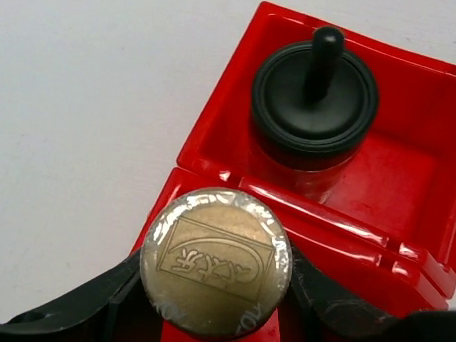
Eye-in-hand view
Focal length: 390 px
width (the brownish-gold cap) (m): 0.035
estimated depth of the brownish-gold cap (m): 0.090
